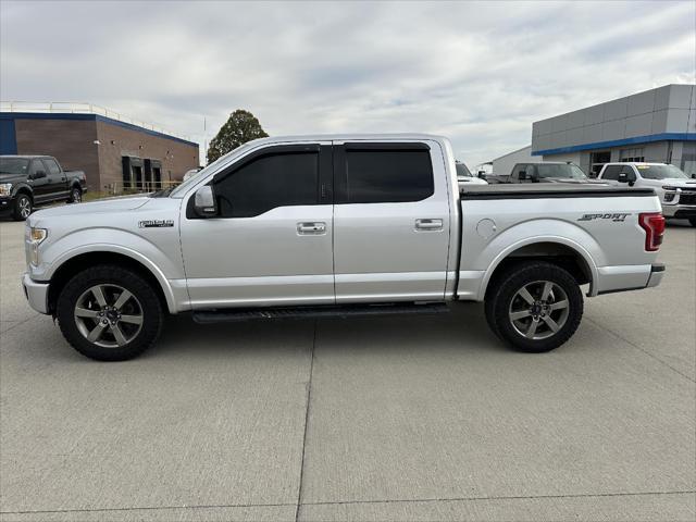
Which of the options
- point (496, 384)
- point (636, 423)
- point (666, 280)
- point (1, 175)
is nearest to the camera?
point (636, 423)

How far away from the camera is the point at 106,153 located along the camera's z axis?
38.2 m

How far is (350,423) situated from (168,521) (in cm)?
132

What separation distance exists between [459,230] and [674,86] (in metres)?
33.8

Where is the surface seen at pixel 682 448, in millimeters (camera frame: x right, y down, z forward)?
(2018, 1132, 3148)

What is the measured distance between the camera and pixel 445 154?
4.70 m

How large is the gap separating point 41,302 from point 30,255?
0.43 meters

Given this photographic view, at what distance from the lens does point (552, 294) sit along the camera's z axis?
478 cm

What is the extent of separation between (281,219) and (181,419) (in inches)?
69.6

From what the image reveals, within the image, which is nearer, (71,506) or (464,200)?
(71,506)

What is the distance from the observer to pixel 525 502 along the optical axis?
2.64 m

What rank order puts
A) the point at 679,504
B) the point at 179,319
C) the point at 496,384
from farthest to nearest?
the point at 179,319, the point at 496,384, the point at 679,504

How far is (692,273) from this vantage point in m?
8.46

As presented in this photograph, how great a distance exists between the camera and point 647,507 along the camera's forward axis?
2605mm

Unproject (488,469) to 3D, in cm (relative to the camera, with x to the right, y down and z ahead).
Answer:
(79, 117, 294)

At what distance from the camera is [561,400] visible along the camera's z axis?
381cm

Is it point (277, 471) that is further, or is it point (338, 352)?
point (338, 352)

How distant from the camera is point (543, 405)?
147 inches

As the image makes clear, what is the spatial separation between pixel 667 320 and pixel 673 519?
3.94m

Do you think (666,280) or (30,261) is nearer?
(30,261)

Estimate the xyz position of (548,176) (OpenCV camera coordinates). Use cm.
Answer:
(711, -299, 1848)

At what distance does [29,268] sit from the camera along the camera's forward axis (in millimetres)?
4586

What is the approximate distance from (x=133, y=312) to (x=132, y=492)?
2.16 meters
